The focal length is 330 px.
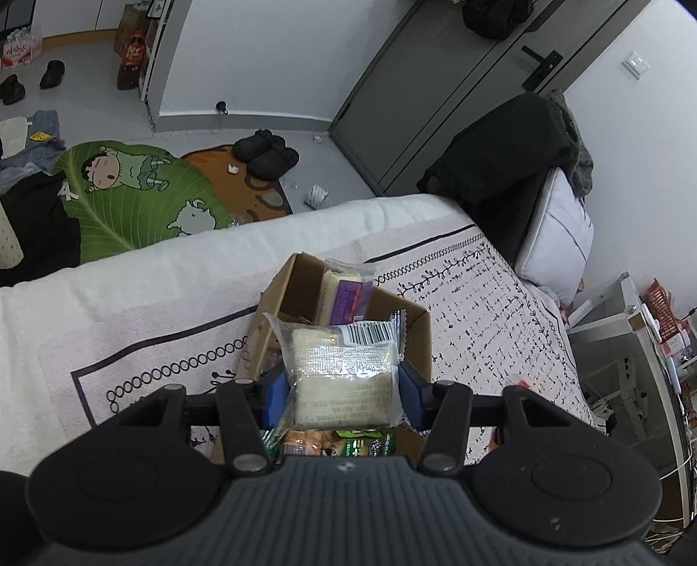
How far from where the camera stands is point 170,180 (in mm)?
886

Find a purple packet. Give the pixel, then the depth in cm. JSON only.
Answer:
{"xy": [348, 296], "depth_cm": 26.9}

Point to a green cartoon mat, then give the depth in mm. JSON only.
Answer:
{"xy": [130, 191], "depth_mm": 789}

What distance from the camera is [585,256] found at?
0.743 meters

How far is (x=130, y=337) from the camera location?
0.246 metres

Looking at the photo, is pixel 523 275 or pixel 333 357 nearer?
pixel 333 357

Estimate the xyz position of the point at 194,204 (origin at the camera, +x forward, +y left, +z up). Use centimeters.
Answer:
(89.0, 46.0, 26.3)

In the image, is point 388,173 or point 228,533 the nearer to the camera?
point 228,533

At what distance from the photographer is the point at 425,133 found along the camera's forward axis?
1188 mm

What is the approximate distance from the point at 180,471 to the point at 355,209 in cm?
47.9

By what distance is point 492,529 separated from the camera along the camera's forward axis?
0.039 m

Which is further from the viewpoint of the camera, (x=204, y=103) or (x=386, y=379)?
(x=204, y=103)

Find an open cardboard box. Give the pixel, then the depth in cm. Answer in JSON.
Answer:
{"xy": [418, 331], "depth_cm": 32.2}

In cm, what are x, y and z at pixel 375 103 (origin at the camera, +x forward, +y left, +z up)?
(131.6, -14.0, 86.2)

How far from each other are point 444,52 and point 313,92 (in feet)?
1.983

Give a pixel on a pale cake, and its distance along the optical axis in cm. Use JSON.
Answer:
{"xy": [341, 374], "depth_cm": 13.4}

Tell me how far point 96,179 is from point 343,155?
111.9 centimetres

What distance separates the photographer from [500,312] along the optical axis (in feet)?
1.831

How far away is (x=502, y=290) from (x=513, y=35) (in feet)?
3.283

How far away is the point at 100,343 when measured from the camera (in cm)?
22.8

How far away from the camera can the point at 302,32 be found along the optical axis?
3.084 feet
